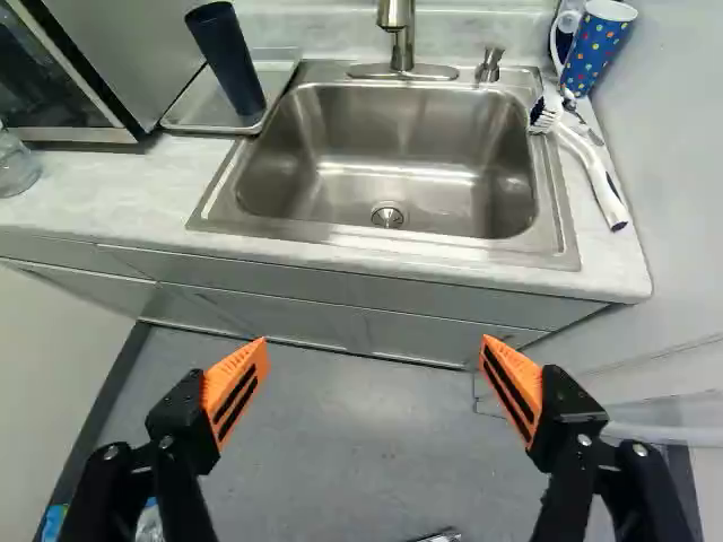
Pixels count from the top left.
(1) Would you say the brushed metal tap at pixel (x=402, y=40) or the stainless steel sink at pixel (x=452, y=134) is farther from the camera?
Solution: stainless steel sink
(2) Tell me if the white-handled scrub brush at pixel (x=592, y=168) is farther away than the shallow pale tray at pixel (x=198, y=107). True or false?
Solution: False.
(3) I want to know how far the spot at (x=334, y=473) is from the camera. Answer in inches.
Solution: 39.7
